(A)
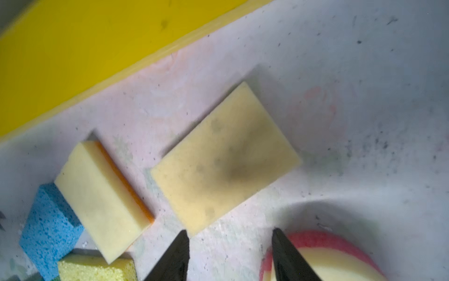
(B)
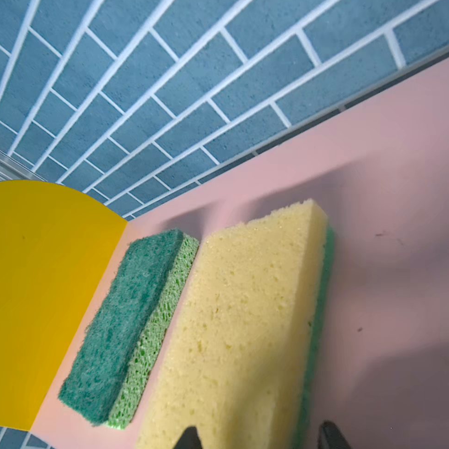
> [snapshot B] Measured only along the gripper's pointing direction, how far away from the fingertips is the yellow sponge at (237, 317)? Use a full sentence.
Along where the gripper points, the separation between its tips and the yellow sponge at (237, 317) is 0.040 m.
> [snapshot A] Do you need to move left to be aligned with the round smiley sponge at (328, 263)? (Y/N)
N.
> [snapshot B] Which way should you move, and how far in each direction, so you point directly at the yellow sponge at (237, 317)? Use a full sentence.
For a straight-on approach to the yellow sponge at (237, 317), shift the end effector 0.006 m to the left and 0.013 m up.
